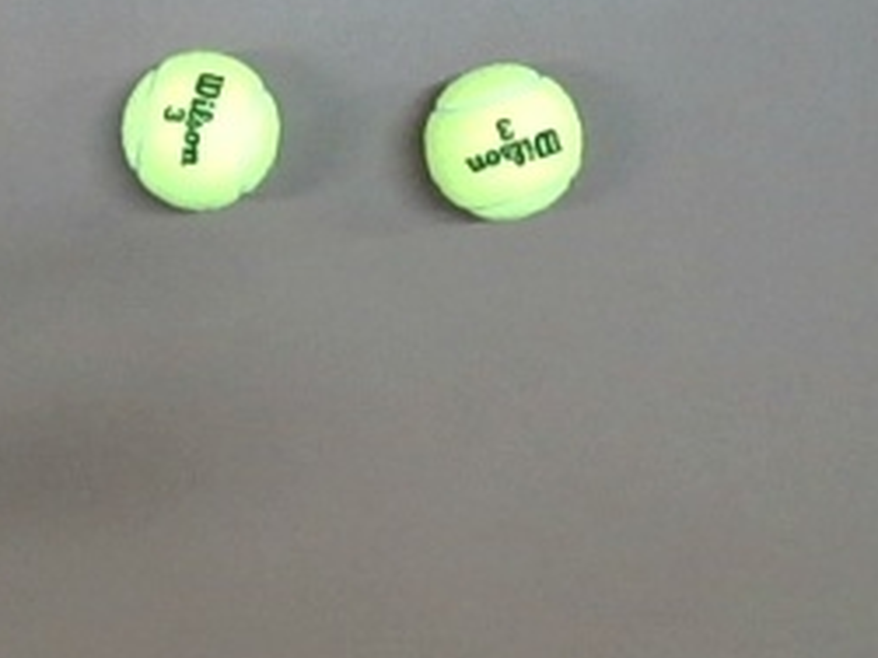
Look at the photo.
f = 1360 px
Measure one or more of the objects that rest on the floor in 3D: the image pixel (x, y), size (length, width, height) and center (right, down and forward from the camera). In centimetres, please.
yellow tennis ball: [501, 141], [6.4, 6.2, 6.0], [2.5, -8.5, 60.6] cm

